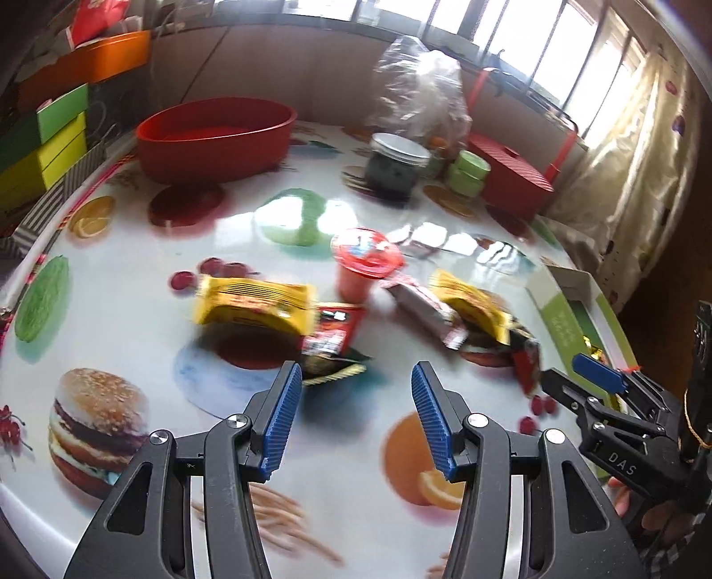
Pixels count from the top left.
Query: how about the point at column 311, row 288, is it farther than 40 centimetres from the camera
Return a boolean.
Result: false
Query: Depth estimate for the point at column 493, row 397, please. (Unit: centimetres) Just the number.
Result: 18.0
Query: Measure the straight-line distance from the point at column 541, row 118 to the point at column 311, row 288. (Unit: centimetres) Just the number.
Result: 71.5
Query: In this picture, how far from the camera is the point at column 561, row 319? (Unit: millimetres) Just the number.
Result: 224
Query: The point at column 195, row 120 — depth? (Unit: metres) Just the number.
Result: 0.308
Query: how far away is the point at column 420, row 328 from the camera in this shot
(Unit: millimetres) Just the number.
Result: 202
